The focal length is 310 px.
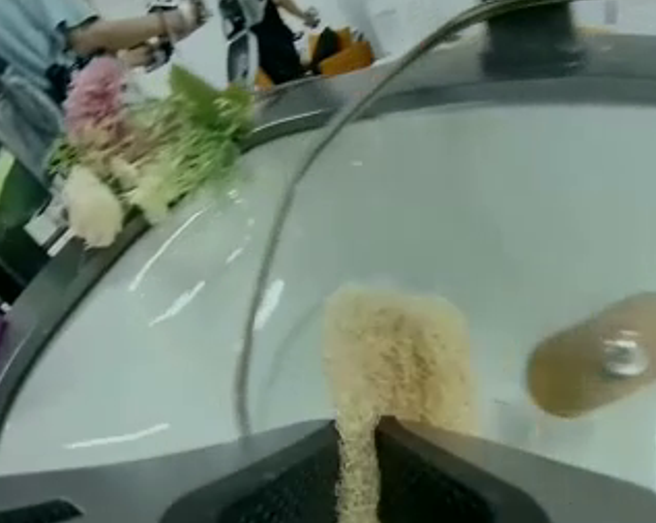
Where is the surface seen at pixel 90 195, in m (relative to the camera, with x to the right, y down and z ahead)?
(-0.148, -0.041, 0.173)

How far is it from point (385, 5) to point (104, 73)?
2452 mm

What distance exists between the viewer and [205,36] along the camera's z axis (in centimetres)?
321.9

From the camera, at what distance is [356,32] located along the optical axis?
244.4 centimetres

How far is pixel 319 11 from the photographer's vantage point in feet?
8.084

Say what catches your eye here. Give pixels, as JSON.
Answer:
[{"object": "tan knob", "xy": [611, 350]}]

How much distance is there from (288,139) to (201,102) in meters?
0.070

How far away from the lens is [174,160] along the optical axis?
7.90 inches

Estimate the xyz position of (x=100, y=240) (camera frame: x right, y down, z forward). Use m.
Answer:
(-0.147, -0.014, 0.183)

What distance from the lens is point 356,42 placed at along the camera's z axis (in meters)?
2.481

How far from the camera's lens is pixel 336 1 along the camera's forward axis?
2314mm

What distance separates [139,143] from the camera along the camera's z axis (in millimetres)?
195

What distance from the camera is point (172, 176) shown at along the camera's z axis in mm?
200
